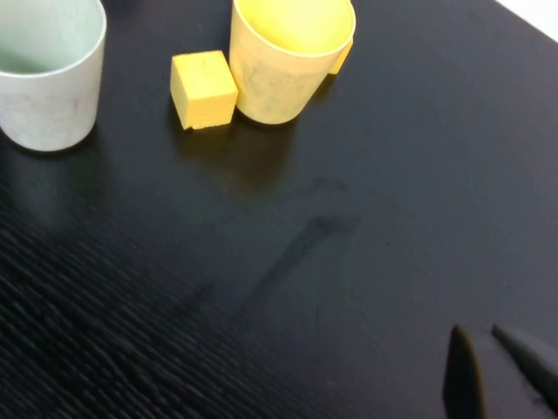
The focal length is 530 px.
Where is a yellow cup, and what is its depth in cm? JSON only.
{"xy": [288, 52], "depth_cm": 32.5}
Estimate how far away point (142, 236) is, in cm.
33.3
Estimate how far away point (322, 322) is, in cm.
33.9
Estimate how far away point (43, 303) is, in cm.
30.1
